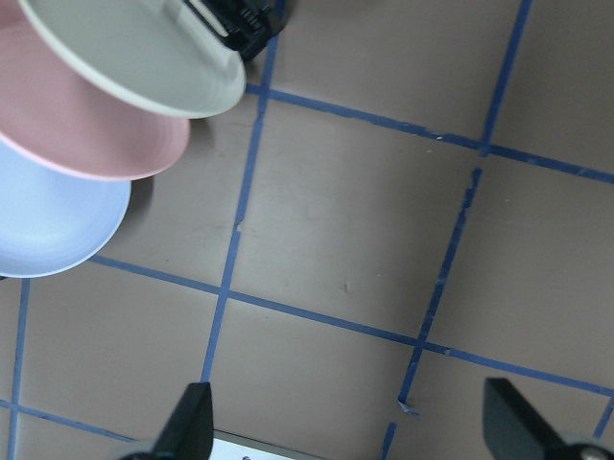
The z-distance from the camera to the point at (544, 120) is 45.2 cm.
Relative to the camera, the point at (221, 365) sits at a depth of 54.4 cm.
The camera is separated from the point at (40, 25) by 29.0 cm.
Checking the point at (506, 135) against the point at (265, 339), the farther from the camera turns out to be the point at (265, 339).
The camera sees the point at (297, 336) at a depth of 52.8 cm.
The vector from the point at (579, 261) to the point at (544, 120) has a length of 15.8 cm.
